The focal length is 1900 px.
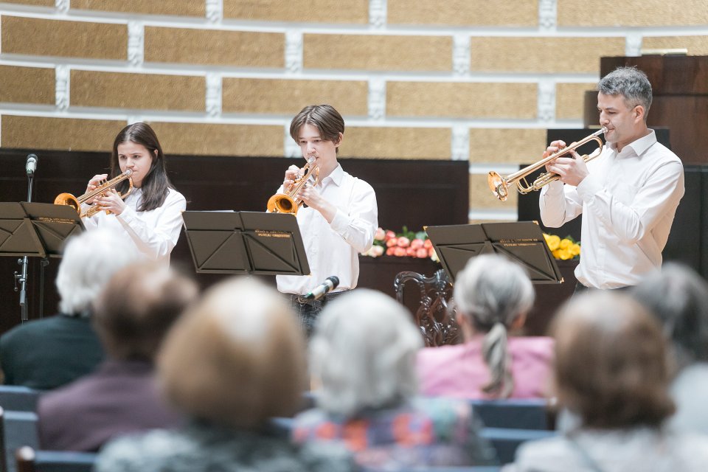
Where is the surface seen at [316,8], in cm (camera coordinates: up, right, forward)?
(179, -29, 1495)

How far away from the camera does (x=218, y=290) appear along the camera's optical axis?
338 centimetres

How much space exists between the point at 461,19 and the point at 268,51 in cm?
155

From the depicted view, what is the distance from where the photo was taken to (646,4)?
14.7 metres

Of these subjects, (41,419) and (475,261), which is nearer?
(41,419)

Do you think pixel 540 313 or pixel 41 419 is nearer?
pixel 41 419

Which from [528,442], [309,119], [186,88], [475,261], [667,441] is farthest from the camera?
[186,88]

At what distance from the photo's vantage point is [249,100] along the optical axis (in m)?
15.0

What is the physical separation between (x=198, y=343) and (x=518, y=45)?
12.1 metres

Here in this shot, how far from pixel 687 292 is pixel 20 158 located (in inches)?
355

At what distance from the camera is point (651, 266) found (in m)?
8.76

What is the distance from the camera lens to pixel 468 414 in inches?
152

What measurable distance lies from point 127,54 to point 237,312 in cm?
1158

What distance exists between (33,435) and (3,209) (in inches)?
189

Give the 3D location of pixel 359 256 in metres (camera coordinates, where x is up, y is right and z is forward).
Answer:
(-0.13, 0.04, 12.29)

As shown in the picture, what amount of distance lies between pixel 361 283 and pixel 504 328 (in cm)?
738

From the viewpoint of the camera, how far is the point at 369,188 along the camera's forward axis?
949 cm

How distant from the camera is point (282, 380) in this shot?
3.21 metres

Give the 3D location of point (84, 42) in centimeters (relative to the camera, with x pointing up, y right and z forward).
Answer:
(146, -204, 1434)

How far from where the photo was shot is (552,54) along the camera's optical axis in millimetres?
15031

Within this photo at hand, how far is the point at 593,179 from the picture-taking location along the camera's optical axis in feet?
28.5

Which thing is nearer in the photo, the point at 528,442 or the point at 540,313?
the point at 528,442

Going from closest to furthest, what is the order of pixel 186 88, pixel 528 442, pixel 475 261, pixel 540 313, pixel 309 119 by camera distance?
1. pixel 528 442
2. pixel 475 261
3. pixel 309 119
4. pixel 540 313
5. pixel 186 88
